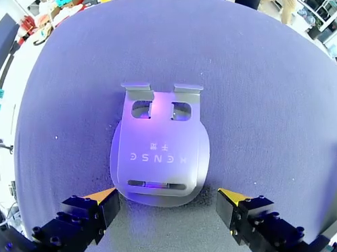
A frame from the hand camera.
**Question:** Determine whether the metal phone stand at (160,150) is narrower than 0.13 metres.
A. Yes
B. No
**Answer:** A. Yes

**Question:** what is distance of the metal phone stand at (160,150) to the camera
A. 0.063 metres
B. 0.157 metres
C. 0.039 metres
D. 0.099 metres
**Answer:** D. 0.099 metres

